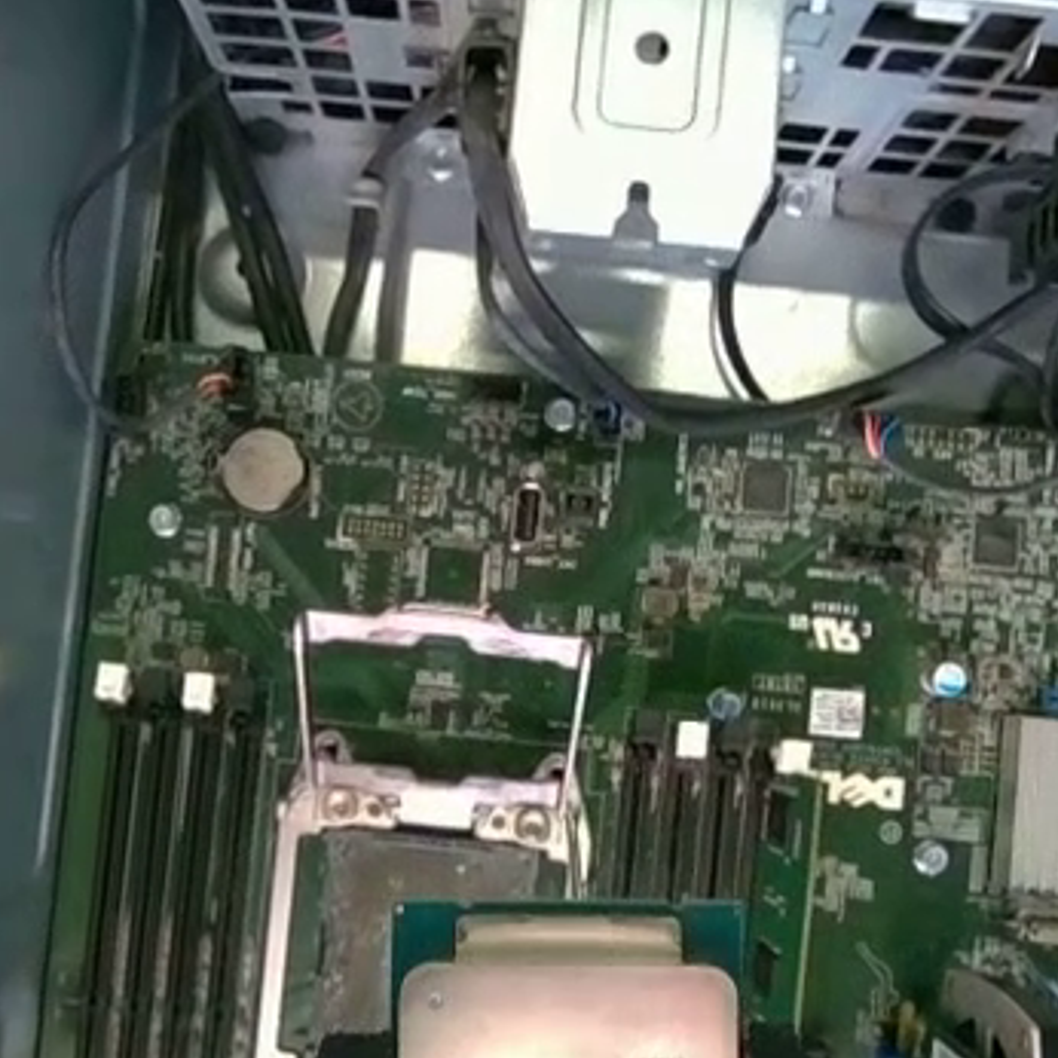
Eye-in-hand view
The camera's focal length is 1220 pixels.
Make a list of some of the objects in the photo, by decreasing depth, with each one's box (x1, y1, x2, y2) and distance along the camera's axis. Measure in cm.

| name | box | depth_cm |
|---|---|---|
| black cable | [321, 80, 456, 358] | 31.7 |
| black cable | [199, 92, 315, 355] | 31.3 |
| black cable | [712, 177, 783, 404] | 30.4 |
| black memory slot | [605, 734, 660, 896] | 29.1 |
| black cable | [902, 162, 1055, 385] | 28.7 |
| black cable | [462, 70, 1046, 437] | 26.2 |
| black cable | [46, 76, 220, 434] | 26.1 |

